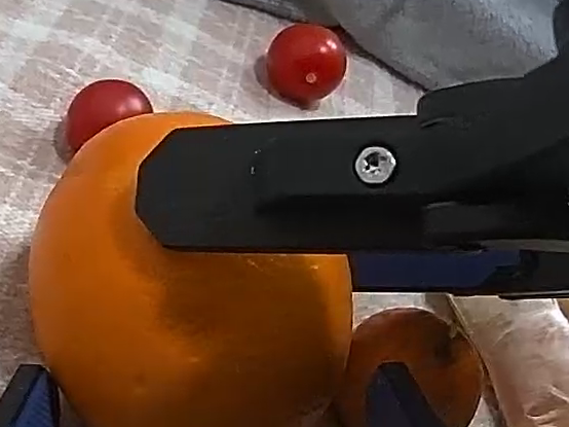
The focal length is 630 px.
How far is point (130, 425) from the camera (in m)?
0.105
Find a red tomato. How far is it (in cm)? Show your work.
Position in the image: (305, 55)
Opposite edges: (265, 64), (346, 64)
Size in pixels = 346 - 265 = 81 px
Physical size ≈ 3.2 cm
Distance from the camera = focal length * physical size / size in pixels = 630 * 3.2 / 81 = 24.9 cm
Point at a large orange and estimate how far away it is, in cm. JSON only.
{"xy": [196, 365], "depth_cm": 10.0}
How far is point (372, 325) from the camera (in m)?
0.163
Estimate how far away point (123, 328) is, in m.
0.102
